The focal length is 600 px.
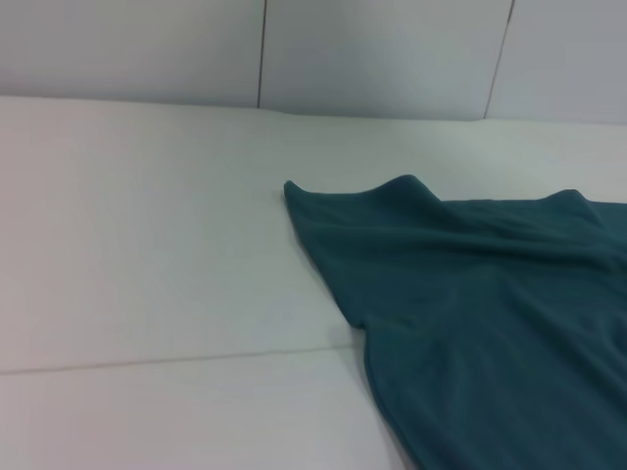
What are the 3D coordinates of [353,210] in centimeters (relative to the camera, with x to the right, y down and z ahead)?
(4.7, -3.0, 60.9)

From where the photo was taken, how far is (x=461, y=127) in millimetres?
978

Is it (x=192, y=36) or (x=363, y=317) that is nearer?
(x=363, y=317)

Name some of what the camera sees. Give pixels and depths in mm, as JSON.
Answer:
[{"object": "pale panelled wall", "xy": [371, 49], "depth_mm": 936}]

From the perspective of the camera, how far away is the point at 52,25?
2.652ft

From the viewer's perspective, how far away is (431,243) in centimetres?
54.7

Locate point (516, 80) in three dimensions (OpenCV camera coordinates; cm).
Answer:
(35.7, -27.1, 102.6)

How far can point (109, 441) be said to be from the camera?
0.314 meters

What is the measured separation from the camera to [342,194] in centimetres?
64.4

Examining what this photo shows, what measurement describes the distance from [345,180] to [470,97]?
42.4cm

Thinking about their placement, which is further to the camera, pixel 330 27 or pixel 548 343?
pixel 330 27

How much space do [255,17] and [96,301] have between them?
586 mm

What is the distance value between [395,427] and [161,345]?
157 mm

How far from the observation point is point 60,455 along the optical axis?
11.87 inches

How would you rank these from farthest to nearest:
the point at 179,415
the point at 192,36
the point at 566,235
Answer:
the point at 192,36
the point at 566,235
the point at 179,415

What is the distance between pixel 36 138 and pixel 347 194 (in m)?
0.369

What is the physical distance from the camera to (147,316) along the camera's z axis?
0.415m

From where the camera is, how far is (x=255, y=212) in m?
0.591
